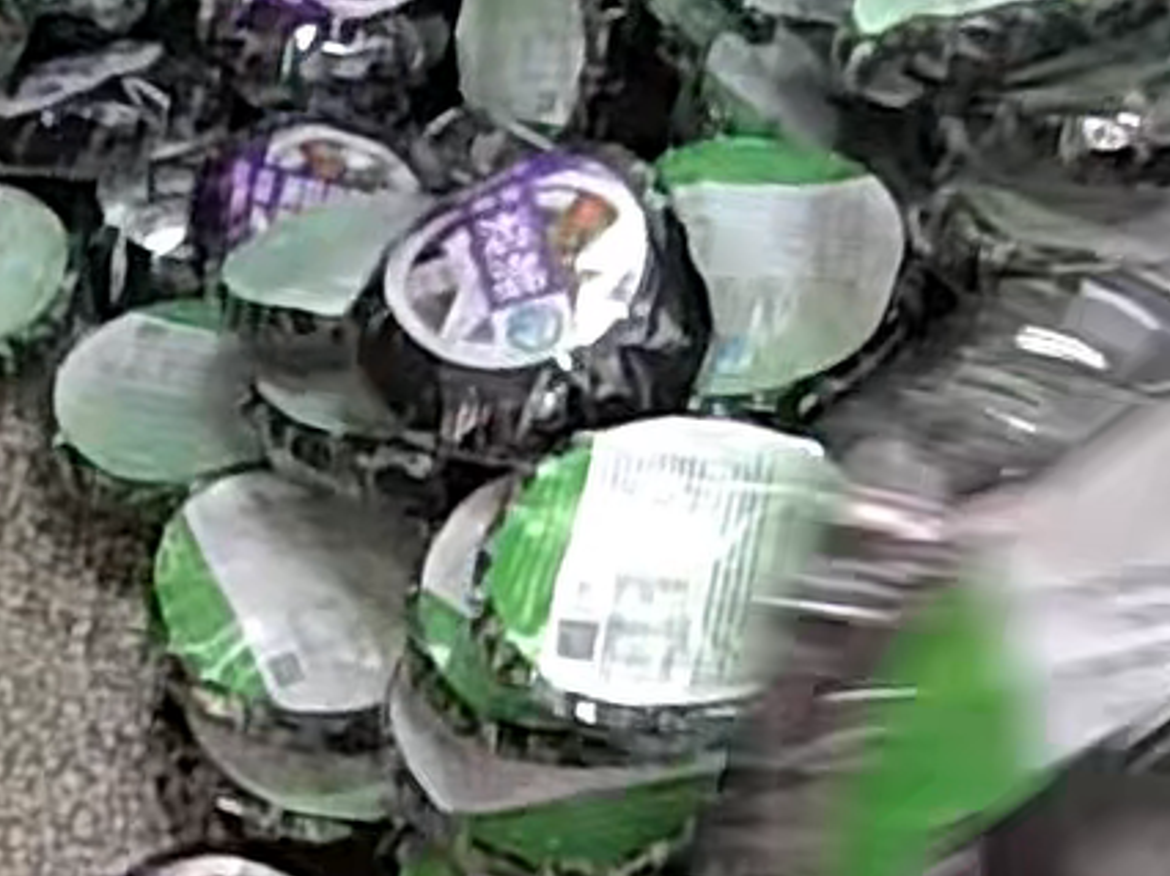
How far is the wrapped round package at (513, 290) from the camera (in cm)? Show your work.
Edges: (356, 313), (708, 313)
Physical size ≈ 16.4 cm
Size in pixels = 708 - 356 = 352 px
Focal length ≈ 1830 px
Distance = focal length * physical size / size in pixels = 1830 * 16.4 / 352 = 85.3 cm
